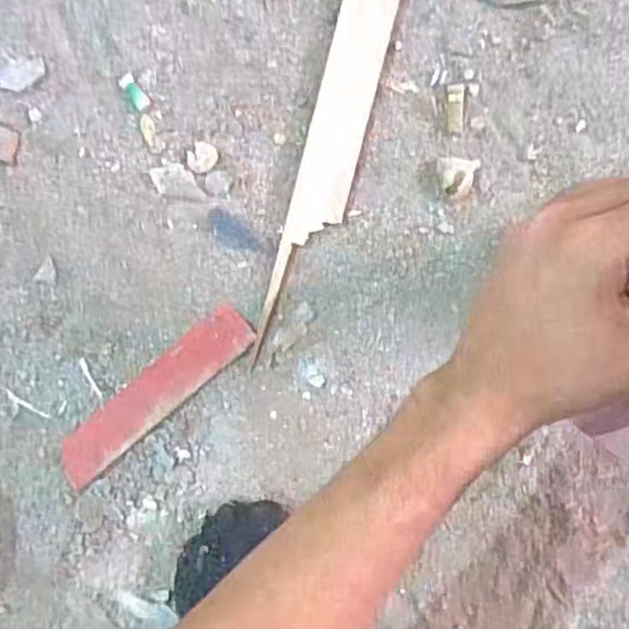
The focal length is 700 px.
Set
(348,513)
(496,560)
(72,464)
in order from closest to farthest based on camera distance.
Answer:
(348,513), (496,560), (72,464)

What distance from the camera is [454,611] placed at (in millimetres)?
475

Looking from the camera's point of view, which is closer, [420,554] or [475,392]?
[475,392]

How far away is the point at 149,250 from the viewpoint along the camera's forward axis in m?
0.513

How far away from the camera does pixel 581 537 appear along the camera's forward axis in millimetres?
463

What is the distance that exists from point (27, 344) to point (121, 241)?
107 mm

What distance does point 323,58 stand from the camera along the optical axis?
50.0 centimetres

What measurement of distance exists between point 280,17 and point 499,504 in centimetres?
37.3

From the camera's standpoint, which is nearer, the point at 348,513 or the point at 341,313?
the point at 348,513

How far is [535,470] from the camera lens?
18.47 inches

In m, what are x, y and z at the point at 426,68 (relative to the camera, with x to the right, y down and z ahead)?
(0.077, -0.168, 0.492)

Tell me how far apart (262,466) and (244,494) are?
0.081 ft

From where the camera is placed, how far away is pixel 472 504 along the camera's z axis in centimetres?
47.4

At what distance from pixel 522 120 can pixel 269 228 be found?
0.620 feet

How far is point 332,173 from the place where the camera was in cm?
49.5

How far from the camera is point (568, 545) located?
0.464 metres

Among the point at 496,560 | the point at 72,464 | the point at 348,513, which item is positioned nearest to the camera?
the point at 348,513

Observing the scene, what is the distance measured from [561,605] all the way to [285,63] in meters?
0.424

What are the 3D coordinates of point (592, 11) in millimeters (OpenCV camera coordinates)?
(186, -201, 477)

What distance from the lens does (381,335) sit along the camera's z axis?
491 millimetres

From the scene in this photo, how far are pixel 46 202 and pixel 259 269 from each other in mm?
168

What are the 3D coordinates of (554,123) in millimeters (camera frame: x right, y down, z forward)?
(163, -129, 481)
